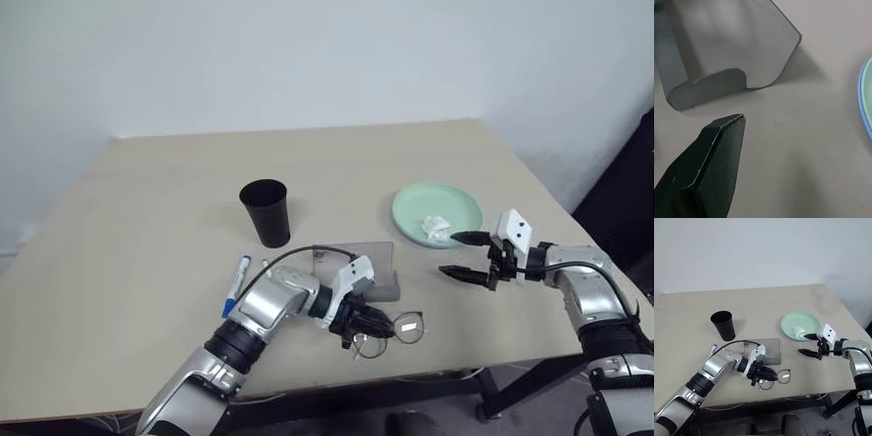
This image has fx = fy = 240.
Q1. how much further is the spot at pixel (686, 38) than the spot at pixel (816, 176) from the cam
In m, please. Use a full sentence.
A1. Seen from the camera, the spot at pixel (686, 38) lies further off than the spot at pixel (816, 176) by about 0.060 m.

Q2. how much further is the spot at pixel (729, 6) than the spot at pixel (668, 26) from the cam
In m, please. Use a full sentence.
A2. Seen from the camera, the spot at pixel (729, 6) lies further off than the spot at pixel (668, 26) by about 0.063 m.

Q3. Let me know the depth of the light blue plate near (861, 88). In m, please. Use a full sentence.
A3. In camera coordinates, the light blue plate near (861, 88) has a depth of 0.179 m.

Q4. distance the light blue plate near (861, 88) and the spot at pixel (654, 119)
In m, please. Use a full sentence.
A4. The distance of the light blue plate near (861, 88) from the spot at pixel (654, 119) is about 0.158 m.

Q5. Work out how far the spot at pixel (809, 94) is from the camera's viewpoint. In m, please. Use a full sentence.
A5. The camera's distance to the spot at pixel (809, 94) comes out to 0.199 m.

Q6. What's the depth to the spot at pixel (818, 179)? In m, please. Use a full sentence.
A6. The spot at pixel (818, 179) lies at roughly 0.162 m from the camera.

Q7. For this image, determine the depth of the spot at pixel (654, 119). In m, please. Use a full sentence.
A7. Measured from the camera, the spot at pixel (654, 119) is 0.180 m away.

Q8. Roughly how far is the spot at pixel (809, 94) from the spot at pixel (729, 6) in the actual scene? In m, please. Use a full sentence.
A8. The distance separating the spot at pixel (809, 94) and the spot at pixel (729, 6) is roughly 0.144 m.

